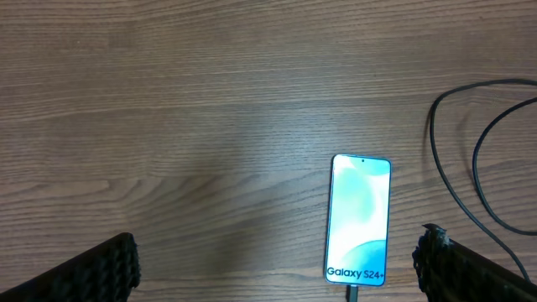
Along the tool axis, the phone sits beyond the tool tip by 188 mm.
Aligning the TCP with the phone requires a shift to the right.
